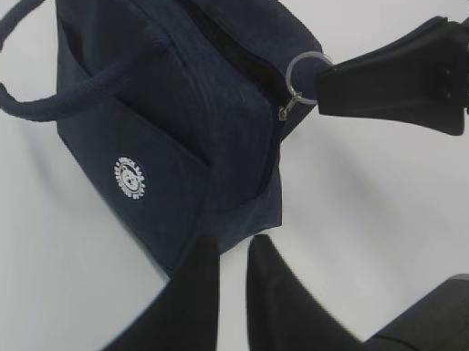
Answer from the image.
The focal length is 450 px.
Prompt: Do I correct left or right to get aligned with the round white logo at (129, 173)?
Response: Left.

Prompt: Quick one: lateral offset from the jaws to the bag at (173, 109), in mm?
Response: Left: 36 millimetres.

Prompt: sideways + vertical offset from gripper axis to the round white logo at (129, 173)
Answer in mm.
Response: Left: 78 millimetres, then down: 63 millimetres.

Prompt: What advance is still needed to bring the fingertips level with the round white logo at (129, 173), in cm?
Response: 21.2 centimetres.

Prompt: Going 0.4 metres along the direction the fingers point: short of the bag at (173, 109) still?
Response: No.

